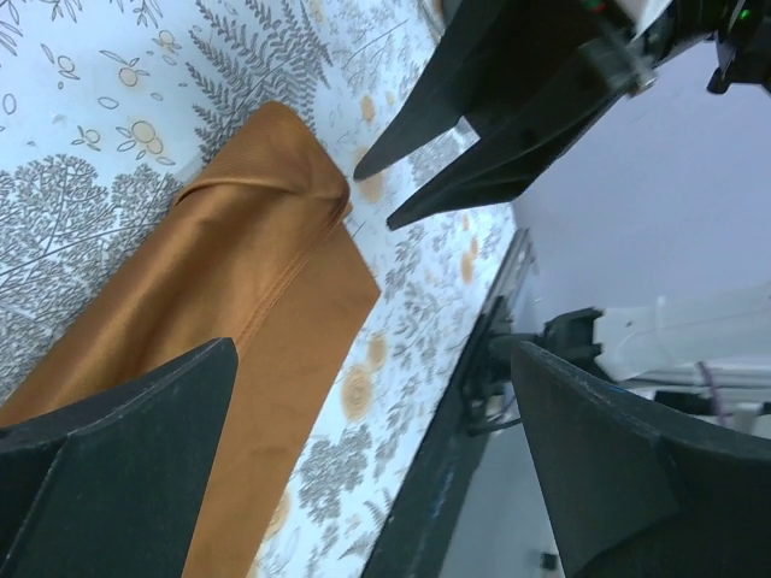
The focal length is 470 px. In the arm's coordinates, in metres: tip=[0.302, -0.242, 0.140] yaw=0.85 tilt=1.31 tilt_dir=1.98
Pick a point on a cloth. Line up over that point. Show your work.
Cloth: at (253, 261)
Going straight down, the gripper lands at: (147, 358)
Gap right in the picture ~ 0.045 m
Gap up in the picture ~ 0.053 m
Picture right, in the arm's axes = (cos(yaw), sin(yaw)) = (cos(0.85), sin(0.85)) = (0.660, 0.751)
Picture up, in the arm's axes = (-sin(yaw), cos(yaw)) = (-0.751, 0.660)
Move = gap right * picture right + gap up * picture up = 0.045 * (0.660, 0.751) + 0.053 * (-0.751, 0.660) = (-0.010, 0.069) m
New position = tip + move = (0.302, -0.242) + (-0.010, 0.069) = (0.292, -0.173) m
Distance to move = sqrt((-0.010)**2 + 0.069**2) = 0.070 m
Lined up before moving (within 0.02 m)? 0.070 >= 0.02, so no
